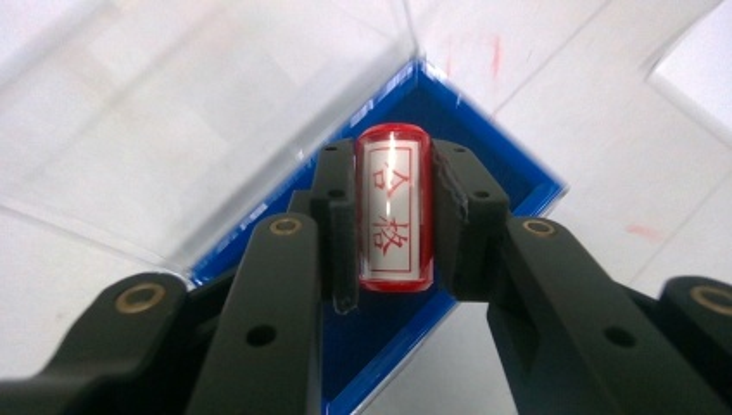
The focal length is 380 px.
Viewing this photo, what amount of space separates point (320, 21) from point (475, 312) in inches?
6.07

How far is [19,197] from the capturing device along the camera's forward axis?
17.2 cm

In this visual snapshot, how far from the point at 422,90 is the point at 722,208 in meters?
0.141

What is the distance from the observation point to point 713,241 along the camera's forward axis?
160mm

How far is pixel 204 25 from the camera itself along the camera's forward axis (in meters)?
0.185

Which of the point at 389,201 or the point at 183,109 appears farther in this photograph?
the point at 183,109

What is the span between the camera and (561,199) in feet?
0.542

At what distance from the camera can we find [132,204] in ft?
0.559

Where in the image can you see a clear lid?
(197, 113)

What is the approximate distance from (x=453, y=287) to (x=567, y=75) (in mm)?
139

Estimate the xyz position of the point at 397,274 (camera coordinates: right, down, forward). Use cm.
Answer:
(0.8, 1.7, 9.8)

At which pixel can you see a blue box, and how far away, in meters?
[449,113], 0.158 meters

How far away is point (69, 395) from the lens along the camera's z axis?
0.136 ft

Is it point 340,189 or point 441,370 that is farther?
point 441,370

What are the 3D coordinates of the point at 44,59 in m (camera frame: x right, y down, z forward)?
(-0.159, -0.073, 0.184)

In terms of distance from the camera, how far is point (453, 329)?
158 mm

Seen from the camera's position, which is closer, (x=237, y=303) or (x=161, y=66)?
(x=237, y=303)

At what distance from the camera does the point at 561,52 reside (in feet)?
0.580

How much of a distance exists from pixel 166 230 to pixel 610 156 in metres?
0.203

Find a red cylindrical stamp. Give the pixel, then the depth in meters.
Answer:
(392, 208), 0.097 meters
